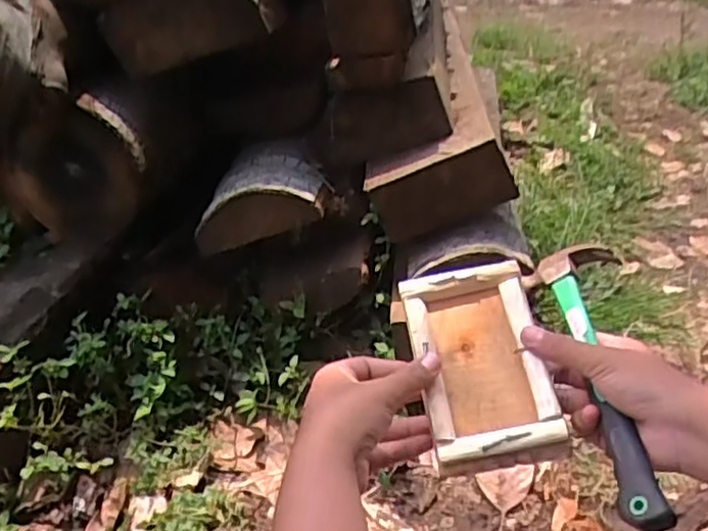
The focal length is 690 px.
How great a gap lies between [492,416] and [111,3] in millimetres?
903

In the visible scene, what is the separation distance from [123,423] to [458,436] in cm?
79.8

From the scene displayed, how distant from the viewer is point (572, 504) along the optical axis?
109.3cm

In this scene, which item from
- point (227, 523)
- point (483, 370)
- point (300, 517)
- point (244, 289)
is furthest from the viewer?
point (244, 289)

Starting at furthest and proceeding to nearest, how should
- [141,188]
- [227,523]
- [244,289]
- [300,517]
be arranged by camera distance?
[244,289], [141,188], [227,523], [300,517]

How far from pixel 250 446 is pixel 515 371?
0.731 metres

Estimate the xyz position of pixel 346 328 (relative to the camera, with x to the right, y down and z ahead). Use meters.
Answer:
(-0.013, 0.114, 1.260)

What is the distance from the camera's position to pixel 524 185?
2337mm

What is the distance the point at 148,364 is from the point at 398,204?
0.502 m

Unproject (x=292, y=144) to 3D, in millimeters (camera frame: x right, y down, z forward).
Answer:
(-112, -221, 1261)

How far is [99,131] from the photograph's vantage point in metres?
1.042

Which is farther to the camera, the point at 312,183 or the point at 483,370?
the point at 312,183

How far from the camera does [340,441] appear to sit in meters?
0.443

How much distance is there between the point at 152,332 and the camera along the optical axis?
1147mm

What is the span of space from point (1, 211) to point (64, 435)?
0.497 meters

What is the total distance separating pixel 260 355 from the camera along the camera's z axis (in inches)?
47.20

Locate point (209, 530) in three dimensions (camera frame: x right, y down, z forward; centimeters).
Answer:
(-20.5, 37.7, 98.4)

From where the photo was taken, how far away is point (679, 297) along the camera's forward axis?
1728 mm

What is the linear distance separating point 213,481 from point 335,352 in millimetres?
320

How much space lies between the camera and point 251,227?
45.93 inches

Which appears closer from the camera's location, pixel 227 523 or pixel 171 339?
pixel 227 523

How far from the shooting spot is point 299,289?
1.185 metres
